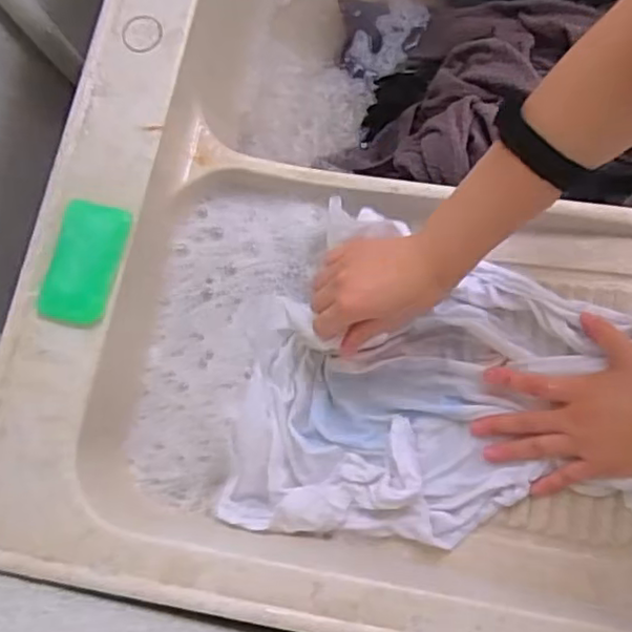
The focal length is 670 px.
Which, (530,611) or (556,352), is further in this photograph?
(556,352)

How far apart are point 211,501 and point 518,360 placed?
0.297 meters

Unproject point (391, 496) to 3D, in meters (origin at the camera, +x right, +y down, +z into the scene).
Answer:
(0.064, 0.148, 0.564)

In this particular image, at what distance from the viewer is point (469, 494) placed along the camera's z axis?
563mm

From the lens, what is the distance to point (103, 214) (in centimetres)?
56.4

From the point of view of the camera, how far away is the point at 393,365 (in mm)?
603

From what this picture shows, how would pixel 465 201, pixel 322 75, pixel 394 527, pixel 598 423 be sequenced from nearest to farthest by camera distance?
pixel 465 201 < pixel 598 423 < pixel 394 527 < pixel 322 75

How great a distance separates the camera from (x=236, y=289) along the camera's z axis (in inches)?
25.31

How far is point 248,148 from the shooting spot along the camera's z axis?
0.737m

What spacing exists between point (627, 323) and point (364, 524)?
280 mm

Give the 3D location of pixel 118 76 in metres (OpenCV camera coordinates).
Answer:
(-0.169, -0.208, 0.586)

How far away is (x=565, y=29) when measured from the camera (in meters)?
0.635

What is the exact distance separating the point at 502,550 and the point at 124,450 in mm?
336

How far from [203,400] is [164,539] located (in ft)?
0.430

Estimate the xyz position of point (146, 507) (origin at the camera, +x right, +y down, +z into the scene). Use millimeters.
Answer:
(-146, 166, 619)

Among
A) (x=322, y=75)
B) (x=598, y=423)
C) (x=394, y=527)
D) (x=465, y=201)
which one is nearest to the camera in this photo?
(x=465, y=201)

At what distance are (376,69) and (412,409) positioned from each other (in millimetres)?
394

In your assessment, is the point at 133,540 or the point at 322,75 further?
the point at 322,75

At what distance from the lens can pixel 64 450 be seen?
543mm

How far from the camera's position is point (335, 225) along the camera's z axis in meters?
0.570

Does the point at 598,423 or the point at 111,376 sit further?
the point at 111,376

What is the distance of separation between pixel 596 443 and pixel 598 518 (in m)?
0.064

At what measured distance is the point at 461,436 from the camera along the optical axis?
0.575m
